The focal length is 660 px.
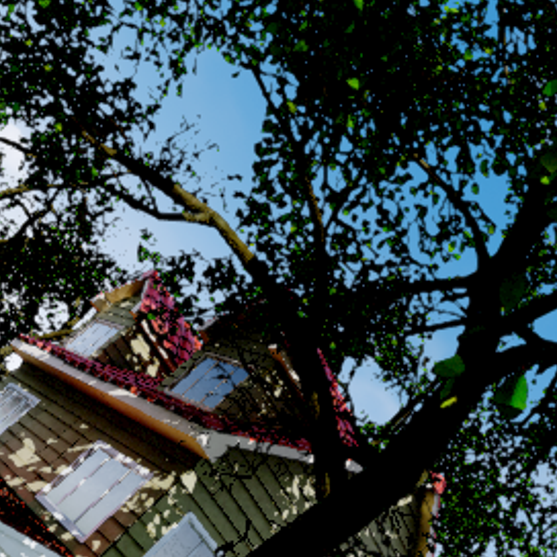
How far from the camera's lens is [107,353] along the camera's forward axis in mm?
13878

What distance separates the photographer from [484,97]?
8659 millimetres

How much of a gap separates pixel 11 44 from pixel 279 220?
6777mm

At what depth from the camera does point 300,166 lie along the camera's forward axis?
551 centimetres

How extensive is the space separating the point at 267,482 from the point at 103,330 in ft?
21.9

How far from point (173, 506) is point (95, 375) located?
3.76 metres

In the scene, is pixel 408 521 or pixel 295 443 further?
pixel 408 521

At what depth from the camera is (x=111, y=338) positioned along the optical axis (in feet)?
46.3

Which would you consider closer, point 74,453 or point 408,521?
point 74,453

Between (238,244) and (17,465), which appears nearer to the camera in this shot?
(238,244)

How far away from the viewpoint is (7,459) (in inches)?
455

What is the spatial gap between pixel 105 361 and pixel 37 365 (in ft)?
5.76

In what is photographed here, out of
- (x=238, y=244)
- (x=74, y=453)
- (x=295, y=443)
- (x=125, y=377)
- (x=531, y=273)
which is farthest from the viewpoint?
(x=531, y=273)

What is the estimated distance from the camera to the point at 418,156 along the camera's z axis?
891 cm

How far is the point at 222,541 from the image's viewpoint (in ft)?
30.6

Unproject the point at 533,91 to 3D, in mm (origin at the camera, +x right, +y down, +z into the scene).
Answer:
(2723, -1895, 7732)

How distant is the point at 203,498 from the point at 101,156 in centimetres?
486

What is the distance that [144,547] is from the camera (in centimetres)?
850

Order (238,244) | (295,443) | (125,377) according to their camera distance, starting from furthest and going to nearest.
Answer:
(125,377)
(295,443)
(238,244)

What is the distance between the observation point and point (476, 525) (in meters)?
34.0

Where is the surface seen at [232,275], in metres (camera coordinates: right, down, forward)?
(-0.79, 0.04, 11.23)

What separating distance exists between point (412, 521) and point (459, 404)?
26.6ft

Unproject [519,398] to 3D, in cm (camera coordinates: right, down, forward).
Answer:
(75, 39, 203)
